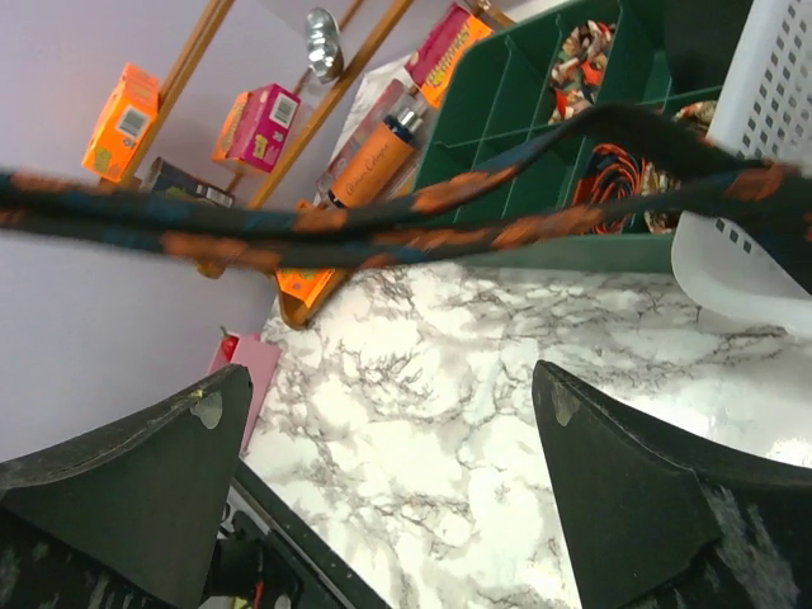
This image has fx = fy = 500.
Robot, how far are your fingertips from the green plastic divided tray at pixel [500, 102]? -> The distance separating the green plastic divided tray at pixel [500, 102] from the fingertips is 0.420 m.
